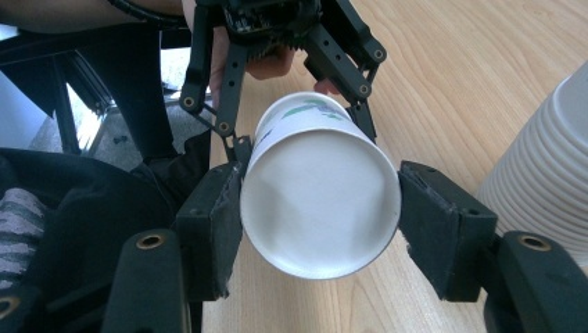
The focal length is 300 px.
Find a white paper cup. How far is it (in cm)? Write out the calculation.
Pixel: (321, 190)
Edges: (248, 169), (400, 208)
Size in pixels = sqrt((400 - 248)**2 + (208 - 169)**2) = 157 px
Real size ~ 4.8 cm
Distance from the camera = focal length * real size / size in pixels = 300 * 4.8 / 157 = 9.2 cm
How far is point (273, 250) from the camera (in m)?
0.096
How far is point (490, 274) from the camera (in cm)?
6.9
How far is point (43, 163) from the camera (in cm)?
31.9
